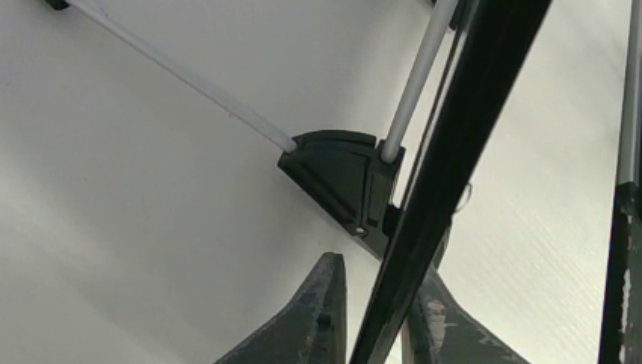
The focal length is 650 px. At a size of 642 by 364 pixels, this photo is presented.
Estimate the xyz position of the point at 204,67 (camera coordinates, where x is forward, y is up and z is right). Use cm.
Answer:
(23.4, 4.0, -4.0)

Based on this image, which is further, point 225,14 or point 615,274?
point 615,274

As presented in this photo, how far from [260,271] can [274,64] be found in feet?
0.271

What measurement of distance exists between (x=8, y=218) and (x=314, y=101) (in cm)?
12.4

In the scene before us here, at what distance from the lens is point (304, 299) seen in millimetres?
113

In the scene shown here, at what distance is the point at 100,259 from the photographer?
0.617 ft

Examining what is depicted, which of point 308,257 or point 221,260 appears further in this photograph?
point 308,257

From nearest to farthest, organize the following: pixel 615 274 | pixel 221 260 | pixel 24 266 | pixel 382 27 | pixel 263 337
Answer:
1. pixel 263 337
2. pixel 24 266
3. pixel 221 260
4. pixel 382 27
5. pixel 615 274

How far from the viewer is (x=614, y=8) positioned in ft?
1.772

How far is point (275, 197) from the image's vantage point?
0.770 feet

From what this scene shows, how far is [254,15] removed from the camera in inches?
10.13

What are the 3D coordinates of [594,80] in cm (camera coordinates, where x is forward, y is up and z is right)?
(46.0, 7.4, 20.0)

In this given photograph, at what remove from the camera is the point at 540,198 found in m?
0.356

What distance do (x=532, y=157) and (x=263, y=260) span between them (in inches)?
7.96

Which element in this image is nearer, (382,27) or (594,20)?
(382,27)

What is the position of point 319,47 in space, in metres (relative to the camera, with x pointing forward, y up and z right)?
(0.276, 0.056, 0.000)

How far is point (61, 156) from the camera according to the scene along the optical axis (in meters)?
0.191

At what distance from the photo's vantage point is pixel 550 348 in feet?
1.036

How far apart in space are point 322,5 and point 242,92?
0.070 m

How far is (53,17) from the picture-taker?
203 millimetres

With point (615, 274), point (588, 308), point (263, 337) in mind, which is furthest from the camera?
point (615, 274)

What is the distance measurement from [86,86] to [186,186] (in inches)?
1.65
